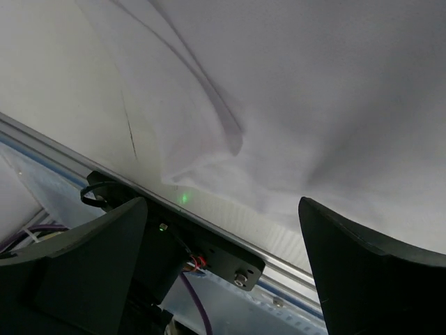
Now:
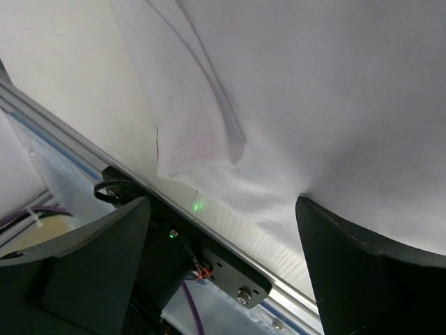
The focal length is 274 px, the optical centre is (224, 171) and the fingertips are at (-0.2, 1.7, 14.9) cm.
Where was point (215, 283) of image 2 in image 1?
[213, 271]
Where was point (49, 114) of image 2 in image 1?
[25, 127]
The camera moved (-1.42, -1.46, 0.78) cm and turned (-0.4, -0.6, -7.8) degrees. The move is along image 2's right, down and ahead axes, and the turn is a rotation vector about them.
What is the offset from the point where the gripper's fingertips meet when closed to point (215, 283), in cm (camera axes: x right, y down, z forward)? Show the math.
Match in image 1: (213, 271)
Lens distortion: small
Without the rotation = (213, 271) rotated by (0.4, 0.6, 7.8) degrees = (203, 267)
Parallax in y = 267 − 283 = -16 px
Pixels from centre = 267 − 171 = 96 px
Depth = (focal length × move down − pixels from centre × move ahead) ÷ parallax = (274 × (-1.46) − 96 × 0.78) ÷ (-16) = (-400.04 − 74.88) ÷ (-16) = -474.92 ÷ (-16) = 29.7 cm
Right of the camera = (x − centre x) × depth ÷ focal length = (215 − 224) × 29.7 ÷ 274 = -1.0 cm
Down from the camera = (y − centre y) × depth ÷ focal length = (283 − 171) × 29.7 ÷ 274 = 12.1 cm
Offset = (right, down, depth) − fingertips = (-1.0, 12.1, 29.7) − (-0.2, 1.7, 14.9) = (-0.8, 10.4, 14.8) cm
Between the fingers? no
